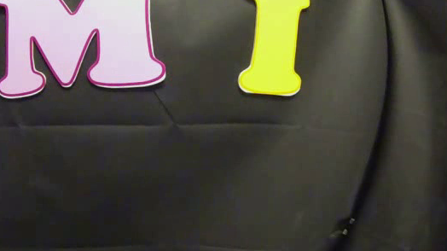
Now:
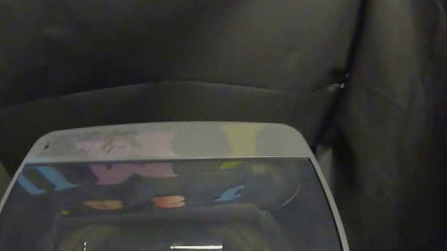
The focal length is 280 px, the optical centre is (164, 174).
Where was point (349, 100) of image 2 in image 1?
[351, 249]
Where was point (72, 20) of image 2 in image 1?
[63, 172]
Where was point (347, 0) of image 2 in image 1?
[360, 140]
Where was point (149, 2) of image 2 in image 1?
[150, 161]
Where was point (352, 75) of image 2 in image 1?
[358, 221]
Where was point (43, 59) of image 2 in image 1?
[31, 208]
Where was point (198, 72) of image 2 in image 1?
[197, 236]
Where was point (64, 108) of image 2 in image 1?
out of view
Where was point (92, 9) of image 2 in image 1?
[86, 162]
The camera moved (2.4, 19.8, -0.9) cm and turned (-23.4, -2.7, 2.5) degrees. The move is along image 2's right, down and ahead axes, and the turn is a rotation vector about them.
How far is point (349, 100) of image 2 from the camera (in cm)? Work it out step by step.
In image 1: (351, 249)
Lens distortion: too large to triangulate
Estimated depth ≈ 69.5 cm
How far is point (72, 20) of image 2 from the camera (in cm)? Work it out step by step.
In image 1: (63, 172)
Lens distortion: too large to triangulate
Estimated depth ≈ 55.8 cm
